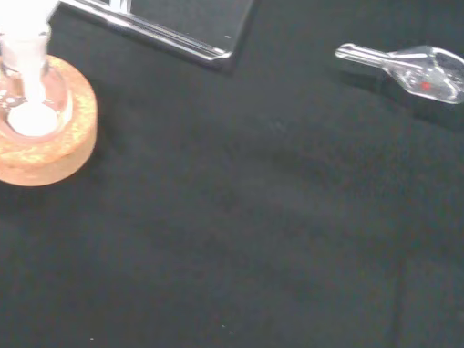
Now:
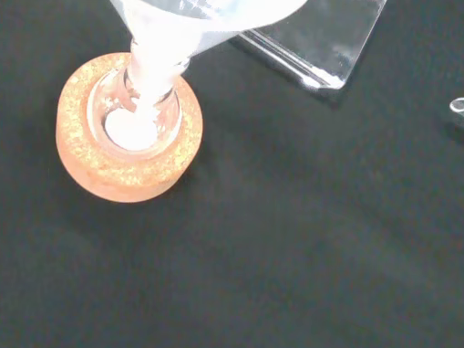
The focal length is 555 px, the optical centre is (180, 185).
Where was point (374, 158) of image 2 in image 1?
[272, 111]
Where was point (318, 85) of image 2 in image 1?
[209, 57]
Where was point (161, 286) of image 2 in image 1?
[84, 254]
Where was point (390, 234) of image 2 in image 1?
[298, 174]
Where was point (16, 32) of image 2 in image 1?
out of view
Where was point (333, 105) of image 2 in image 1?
[226, 73]
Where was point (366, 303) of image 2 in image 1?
[285, 239]
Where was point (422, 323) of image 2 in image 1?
[342, 248]
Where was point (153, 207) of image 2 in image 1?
[67, 187]
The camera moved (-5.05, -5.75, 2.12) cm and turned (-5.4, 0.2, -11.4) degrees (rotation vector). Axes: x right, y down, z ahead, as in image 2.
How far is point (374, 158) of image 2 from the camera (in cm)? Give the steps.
In image 1: (272, 111)
Lens distortion: small
Corrected for the turn = (272, 111) rotated by (5.4, -0.2, 11.4) degrees = (290, 77)
Parallax in x = 290 - 374 = -84 px
Pixels from centre = 290 - 180 = 110 px
Depth = (focal length × move right - pixels from centre × move ahead) / parallax = (555 × (-5.05) - 110 × 2.12) / (-84) = (-2802.75 - 233.2) / (-84) = -3035.95 / (-84) = 36.1 cm
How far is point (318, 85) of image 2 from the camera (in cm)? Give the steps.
In image 1: (209, 57)
Lens distortion: small
Corrected for the turn = (209, 57) rotated by (5.4, -0.2, 11.4) degrees = (238, 9)
Parallax in x = 238 - 318 = -80 px
Pixels from centre = 238 - 180 = 58 px
Depth = (focal length × move right - pixels from centre × move ahead) / parallax = (555 × (-5.05) - 58 × 2.12) / (-80) = (-2802.75 - 122.96) / (-80) = -2925.71 / (-80) = 36.6 cm
